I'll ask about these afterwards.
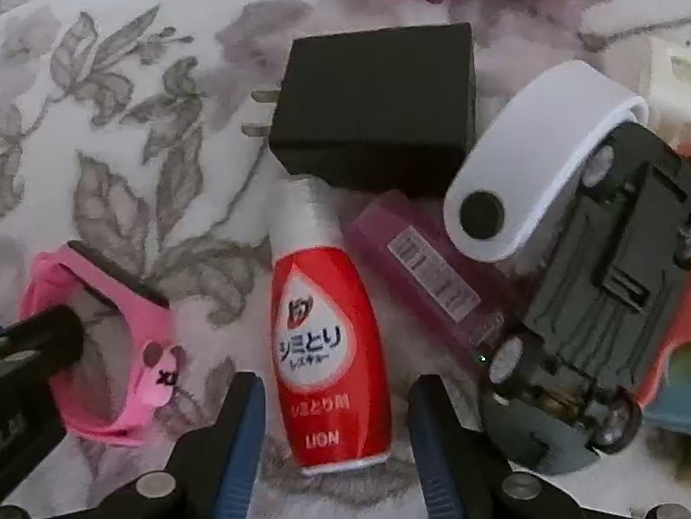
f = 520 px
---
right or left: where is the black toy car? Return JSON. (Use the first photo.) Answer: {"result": "right"}
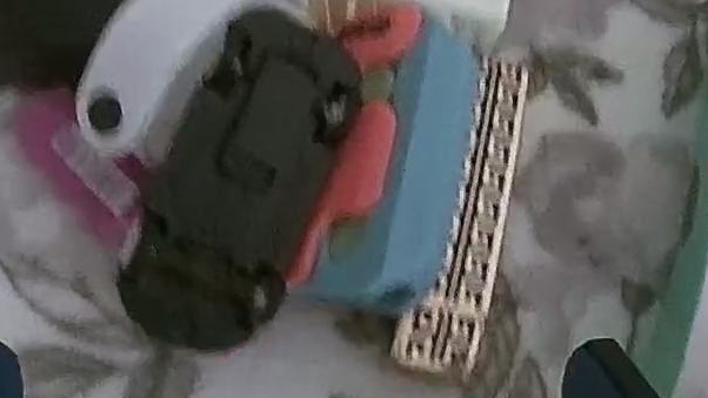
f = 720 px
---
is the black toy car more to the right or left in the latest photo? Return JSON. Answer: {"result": "left"}
